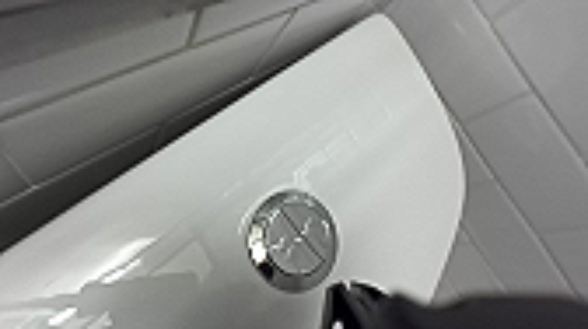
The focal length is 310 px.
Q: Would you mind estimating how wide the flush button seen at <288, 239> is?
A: About 5.9 centimetres.
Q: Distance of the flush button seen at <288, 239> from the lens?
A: Around 19.8 centimetres.
